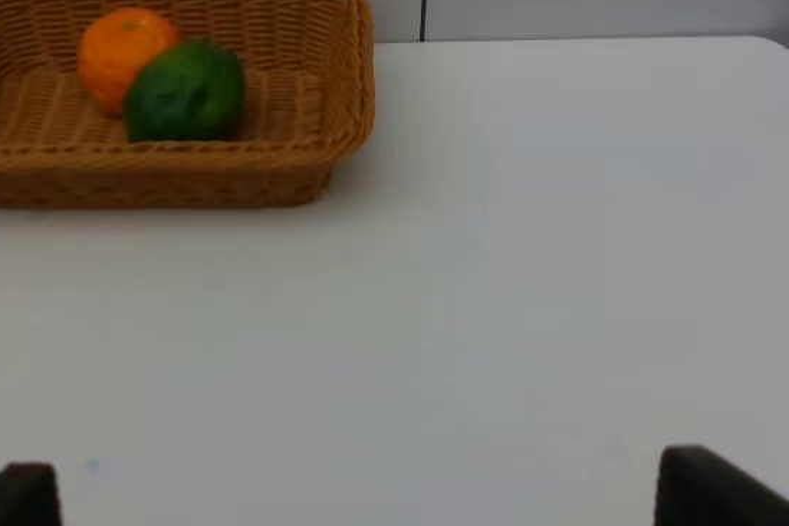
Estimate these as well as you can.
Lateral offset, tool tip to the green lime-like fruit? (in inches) 3.0 inches to the left
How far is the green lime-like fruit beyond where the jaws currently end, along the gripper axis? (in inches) about 16.8 inches
